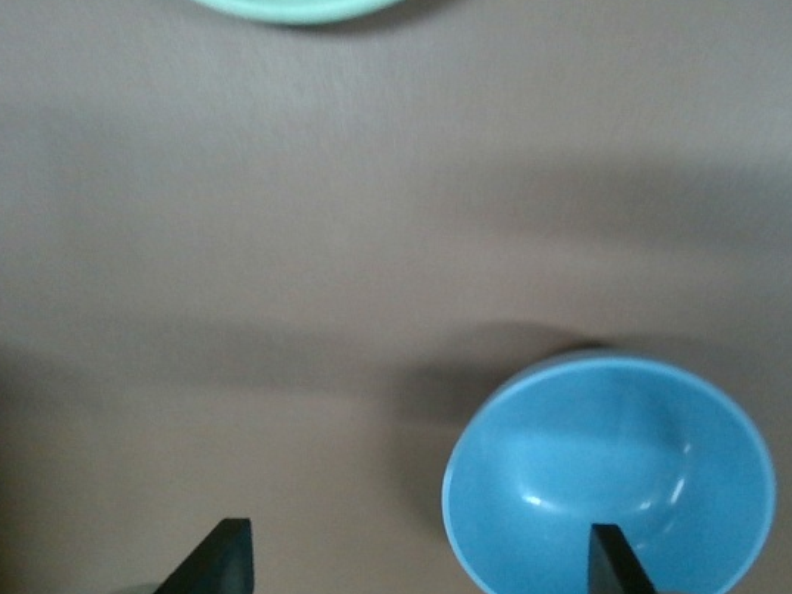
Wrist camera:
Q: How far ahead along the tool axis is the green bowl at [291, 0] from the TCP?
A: 7.3 cm
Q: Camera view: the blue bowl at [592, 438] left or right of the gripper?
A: right
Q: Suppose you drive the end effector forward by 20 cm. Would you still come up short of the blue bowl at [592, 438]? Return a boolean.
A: false
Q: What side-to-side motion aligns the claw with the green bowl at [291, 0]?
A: 5.5 cm to the left
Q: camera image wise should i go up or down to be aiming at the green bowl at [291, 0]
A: up
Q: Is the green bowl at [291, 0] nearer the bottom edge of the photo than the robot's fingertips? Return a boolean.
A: false
